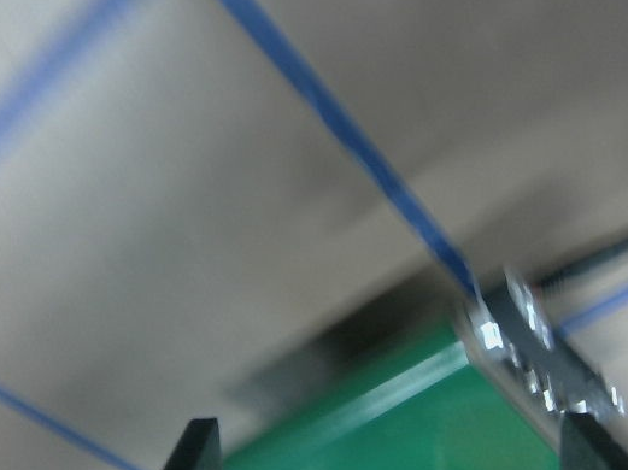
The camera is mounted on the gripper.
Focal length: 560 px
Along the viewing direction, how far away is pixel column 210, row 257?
about 26.1 cm

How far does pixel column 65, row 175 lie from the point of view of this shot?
about 23.9 cm

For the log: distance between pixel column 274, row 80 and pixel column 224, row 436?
about 21.6 cm

